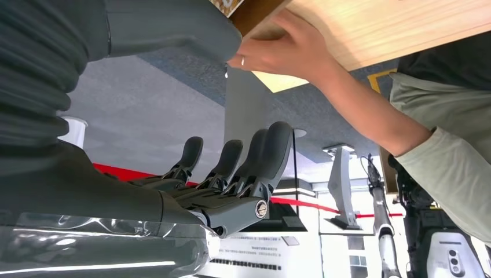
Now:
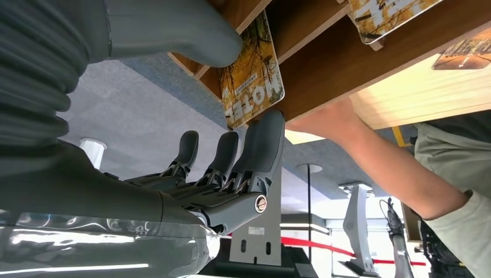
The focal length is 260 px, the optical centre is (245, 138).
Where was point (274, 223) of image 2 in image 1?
hidden
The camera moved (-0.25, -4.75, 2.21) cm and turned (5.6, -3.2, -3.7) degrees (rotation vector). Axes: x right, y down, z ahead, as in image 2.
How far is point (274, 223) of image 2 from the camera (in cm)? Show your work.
Same point in image 1: hidden, so can't triangulate
Estimated depth ≈ 101.0 cm
